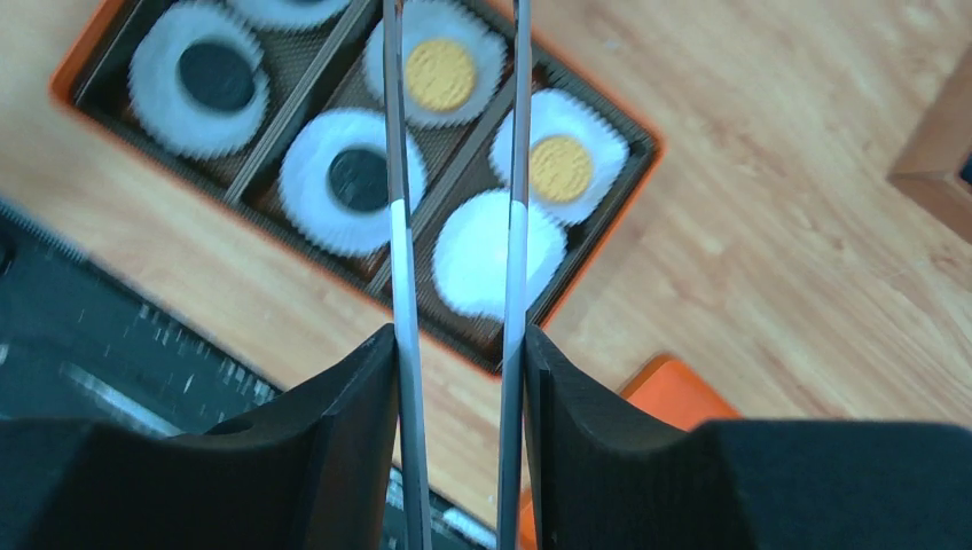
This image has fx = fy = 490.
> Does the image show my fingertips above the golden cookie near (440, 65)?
no
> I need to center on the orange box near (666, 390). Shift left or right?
right
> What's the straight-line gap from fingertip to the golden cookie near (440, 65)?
246 mm
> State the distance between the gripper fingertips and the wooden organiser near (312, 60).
260 mm
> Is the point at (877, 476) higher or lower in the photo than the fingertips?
lower
